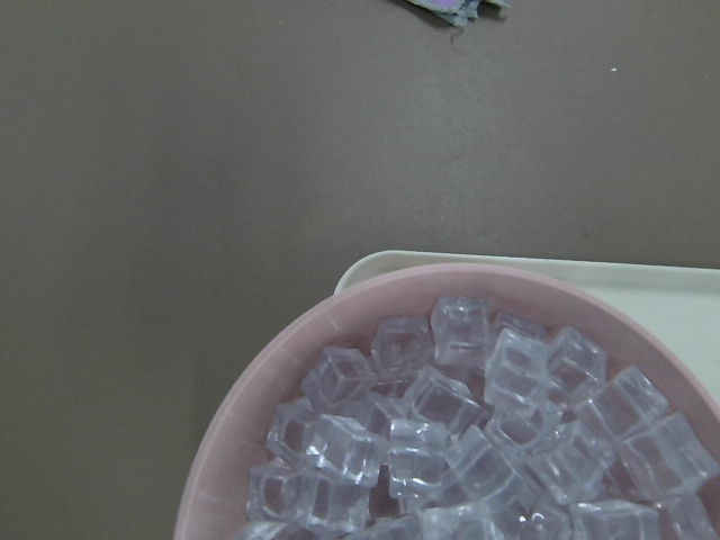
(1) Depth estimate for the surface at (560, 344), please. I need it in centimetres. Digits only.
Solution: 21.0
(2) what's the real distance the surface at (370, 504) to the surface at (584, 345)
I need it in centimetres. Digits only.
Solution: 10.7
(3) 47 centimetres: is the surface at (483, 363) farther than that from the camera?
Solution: no
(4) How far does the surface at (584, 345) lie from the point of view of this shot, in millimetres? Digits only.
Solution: 209
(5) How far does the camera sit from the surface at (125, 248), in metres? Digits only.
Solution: 0.306
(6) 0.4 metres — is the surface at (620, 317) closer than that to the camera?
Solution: yes
